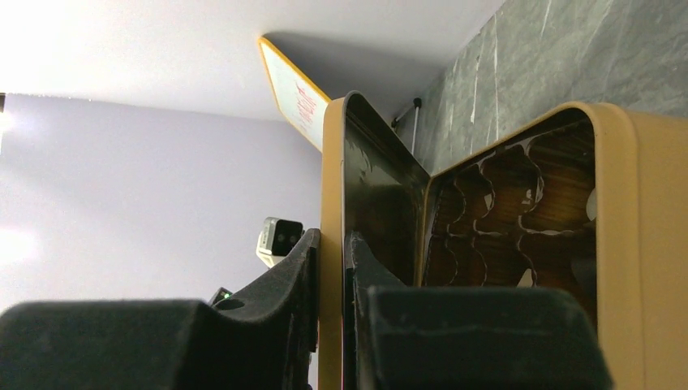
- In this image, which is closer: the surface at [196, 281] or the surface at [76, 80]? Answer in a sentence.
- I'd say the surface at [76, 80].
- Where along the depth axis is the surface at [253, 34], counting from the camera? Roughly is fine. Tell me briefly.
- About 44 centimeters.
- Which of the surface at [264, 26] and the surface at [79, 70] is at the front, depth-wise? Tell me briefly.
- The surface at [264, 26], I think.
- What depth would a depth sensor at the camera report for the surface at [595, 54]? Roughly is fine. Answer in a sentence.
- I'd say 20 centimeters.
